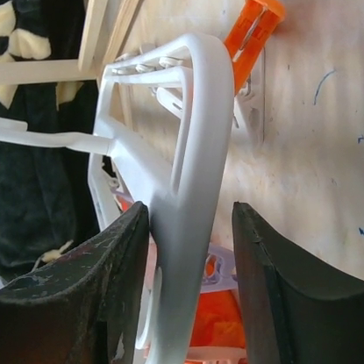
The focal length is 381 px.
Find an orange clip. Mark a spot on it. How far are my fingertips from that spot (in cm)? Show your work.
Where the fingertips would meet: at (193, 208), depth ~ 14.9 cm
Orange clip: at (252, 26), depth ~ 15.7 cm
Forward = object depth - fingertip depth = 15.7 - 14.9 = 0.8 cm
Right of the fingertips ~ 2.5 cm
Down from the fingertips ~ -7.4 cm
Total distance = sqrt(forward**2 + right**2 + down**2) = sqrt(0.8**2 + 2.5**2 + (-7.4)**2) = 7.9 cm
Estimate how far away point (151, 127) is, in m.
0.374
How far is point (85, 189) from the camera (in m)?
0.526
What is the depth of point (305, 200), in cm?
17.1
